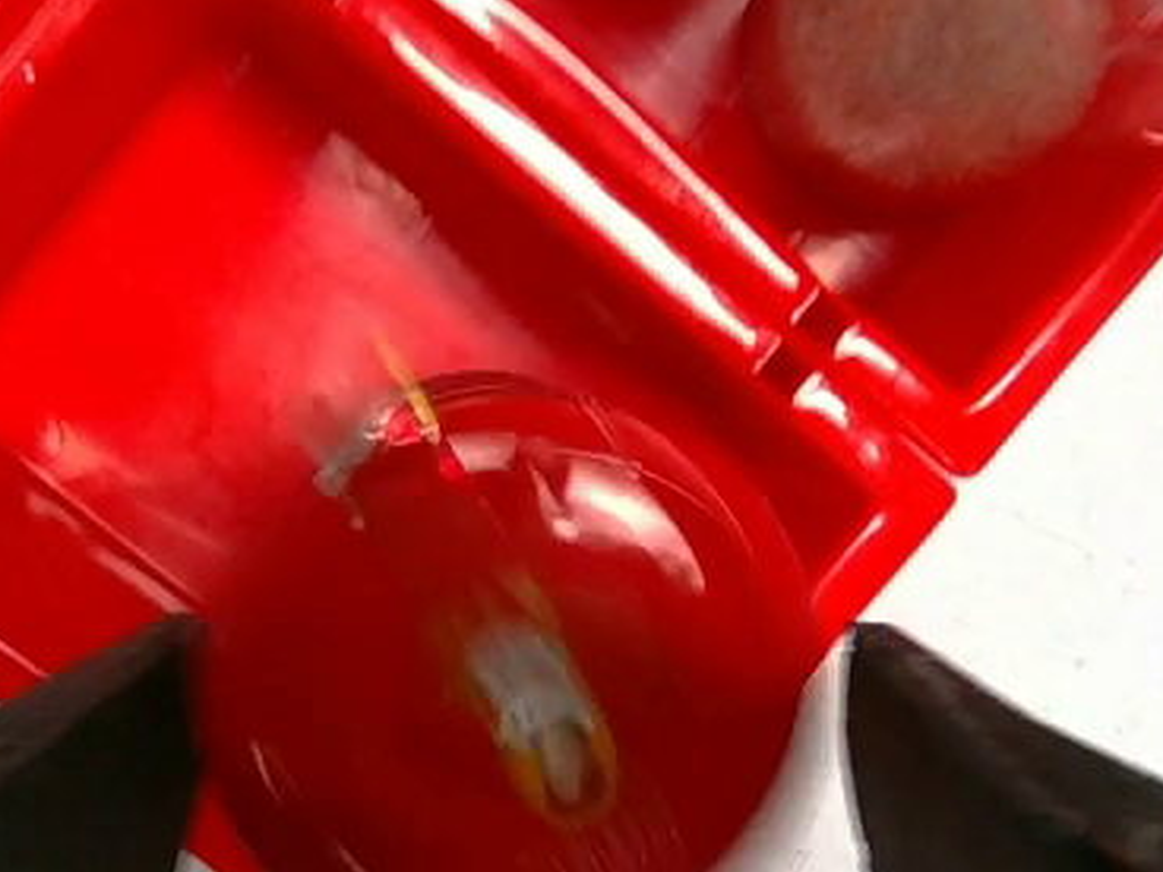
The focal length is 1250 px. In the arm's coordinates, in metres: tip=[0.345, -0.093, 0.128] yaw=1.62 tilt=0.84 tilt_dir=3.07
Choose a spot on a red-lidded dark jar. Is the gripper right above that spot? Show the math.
Red-lidded dark jar: pixel (510, 699)
Going straight down, the gripper lands at: (522, 647)
Gap right in the image ≈ -0.002 m
Gap up in the image ≈ -0.004 m
Image right, in the arm's axes = (cos(yaw), sin(yaw)) = (cos(1.62), sin(1.62)) = (-0.049, 0.999)
Image up, in the arm's axes = (-sin(yaw), cos(yaw)) = (-0.999, -0.049)
Move = gap right * image right + gap up * image up = -0.002 * (-0.049, 0.999) + (-0.004) * (-0.999, -0.049) = (0.004, -0.002) m
New position = tip + move = (0.345, -0.093) + (0.004, -0.002) = (0.349, -0.095) m
Distance to move = sqrt(0.004^2 + (-0.002)^2) = 0.004 m
Lined up (within 0.02 m)? 0.004 < 0.02, so yes
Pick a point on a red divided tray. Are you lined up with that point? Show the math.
Red divided tray: pixel (55, 279)
Going straight down, the gripper lands at: (522, 647)
Gap right in the image ≈ -0.083 m
Gap up in the image ≈ 0.056 m
Image right, in the arm's axes = (cos(yaw), sin(yaw)) = (cos(1.62), sin(1.62)) = (-0.049, 0.999)
Image up, in the arm's axes = (-sin(yaw), cos(yaw)) = (-0.999, -0.049)
Move = gap right * image right + gap up * image up = -0.083 * (-0.049, 0.999) + 0.056 * (-0.999, -0.049) = (-0.052, -0.086) m
New position = tip + move = (0.345, -0.093) + (-0.052, -0.086) = (0.293, -0.179) m
Distance to move = sqrt((-0.052)^2 + (-0.086)^2) = 0.100 m
Lined up (within 0.02 m)? 0.100 >= 0.02, so no
